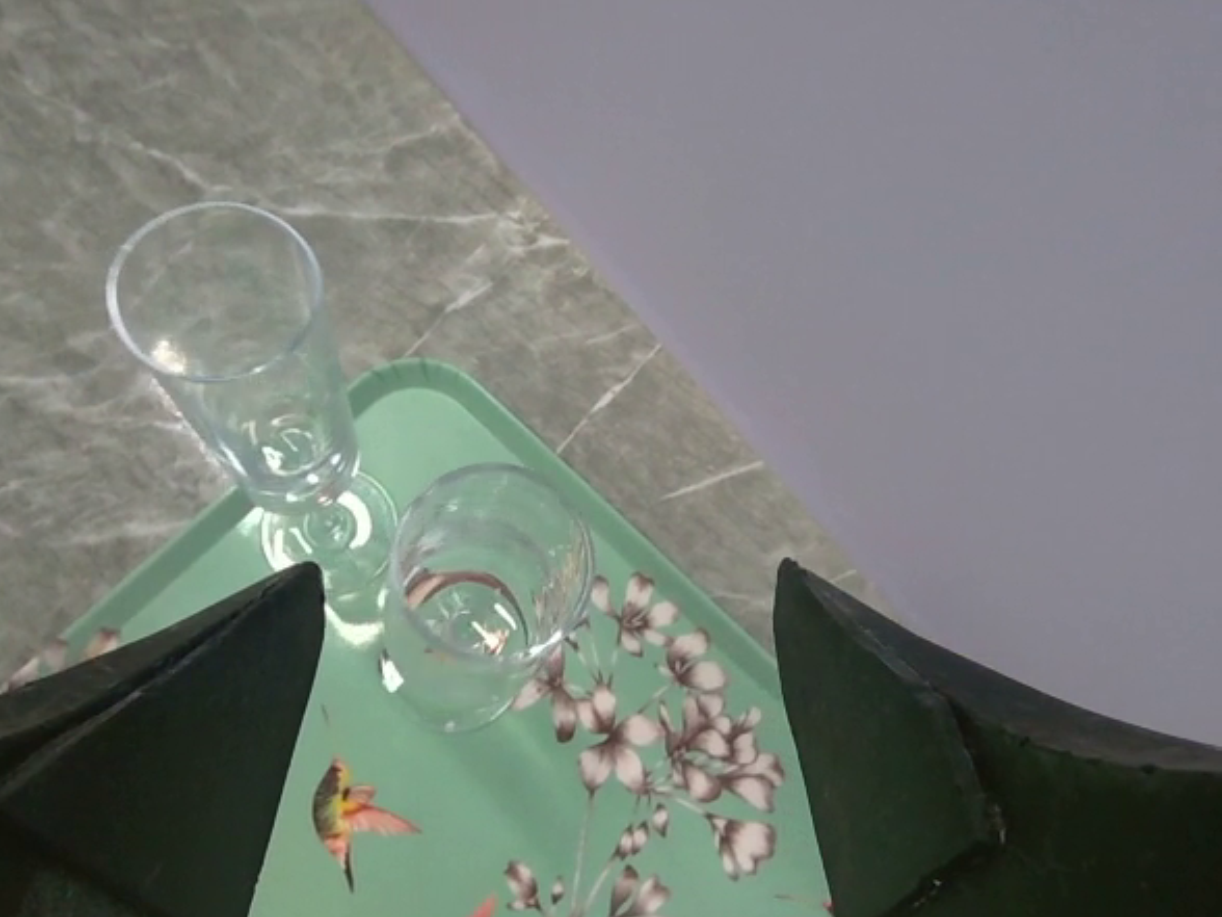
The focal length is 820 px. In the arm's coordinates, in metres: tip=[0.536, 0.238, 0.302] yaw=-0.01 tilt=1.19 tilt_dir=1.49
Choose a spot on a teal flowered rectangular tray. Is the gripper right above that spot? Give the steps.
Teal flowered rectangular tray: pixel (628, 814)
Going straight down, the gripper lands at: (461, 685)
Gap right in the image ≈ 0.086 m
Gap up in the image ≈ -0.061 m
Image right, in the arm's axes = (cos(yaw), sin(yaw)) = (cos(-0.01), sin(-0.01)) = (1.000, -0.010)
Image up, in the arm's axes = (-sin(yaw), cos(yaw)) = (0.010, 1.000)
Move = gap right · image right + gap up · image up = 0.086 · (1.000, -0.010) + (-0.061) · (0.010, 1.000) = (0.085, -0.062) m
New position = tip + move = (0.536, 0.238) + (0.085, -0.062) = (0.621, 0.176) m
Length of the move = √(0.085² + (-0.062)²) = 0.105 m
Lined up (within 0.02 m)? 0.105 ≥ 0.02, so no
